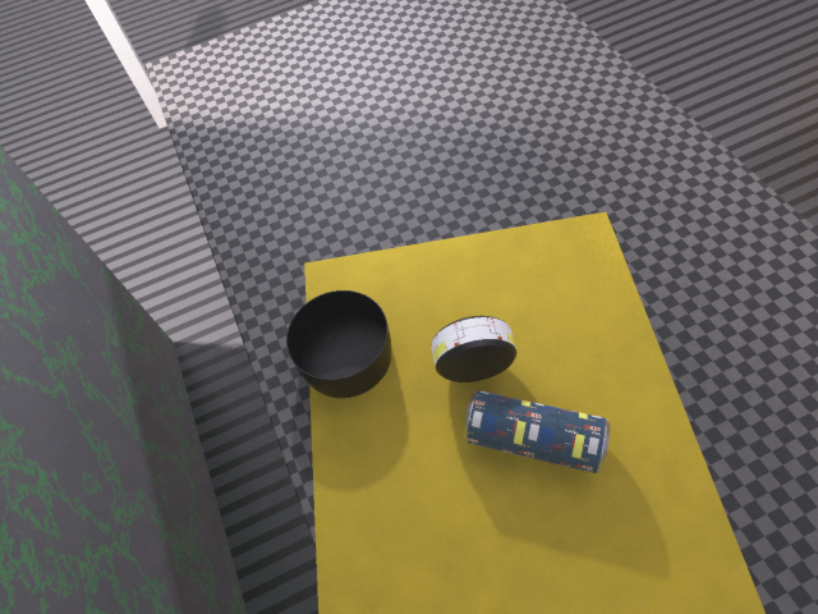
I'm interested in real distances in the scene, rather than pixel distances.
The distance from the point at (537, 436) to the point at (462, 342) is 4.5 inches.
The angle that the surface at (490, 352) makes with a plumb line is 0 deg.
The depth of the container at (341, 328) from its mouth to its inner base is 1.8 inches.
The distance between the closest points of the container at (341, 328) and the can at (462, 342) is 1.8 inches.
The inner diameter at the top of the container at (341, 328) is 4.3 inches.
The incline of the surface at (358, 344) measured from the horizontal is 0 deg.
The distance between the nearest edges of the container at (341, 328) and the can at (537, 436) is 4.0 inches.
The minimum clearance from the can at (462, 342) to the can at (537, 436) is 0.9 inches.
